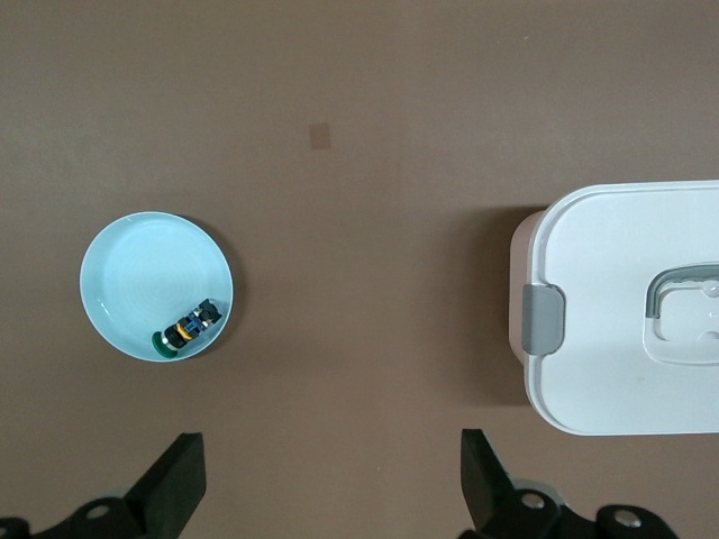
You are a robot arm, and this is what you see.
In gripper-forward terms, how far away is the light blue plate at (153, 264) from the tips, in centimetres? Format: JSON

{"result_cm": 37.3}

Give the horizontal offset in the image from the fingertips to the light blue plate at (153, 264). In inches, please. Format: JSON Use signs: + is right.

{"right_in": -9.8}

